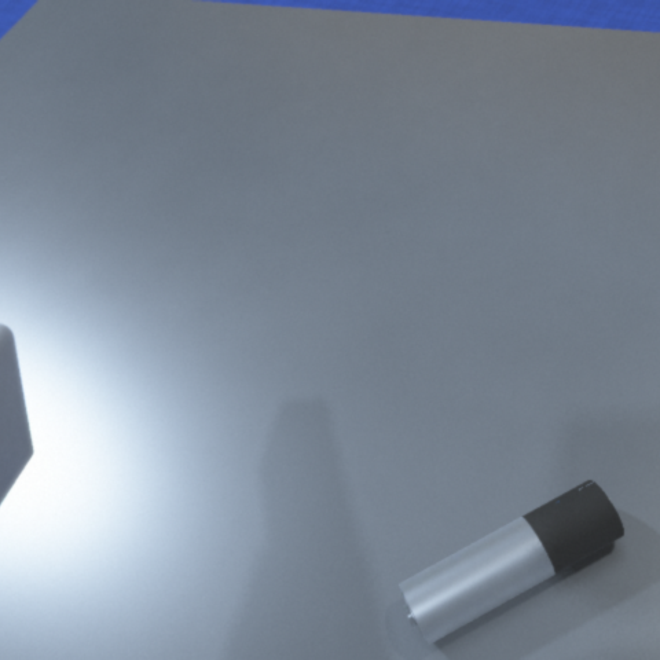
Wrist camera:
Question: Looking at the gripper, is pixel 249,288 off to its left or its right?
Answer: left

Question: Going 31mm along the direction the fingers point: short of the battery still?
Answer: yes

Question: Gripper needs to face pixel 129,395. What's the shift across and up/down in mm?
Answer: 68mm to the left and 67mm down

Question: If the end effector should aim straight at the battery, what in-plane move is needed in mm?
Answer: 33mm to the right and 66mm down

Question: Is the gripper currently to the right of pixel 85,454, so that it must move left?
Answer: yes

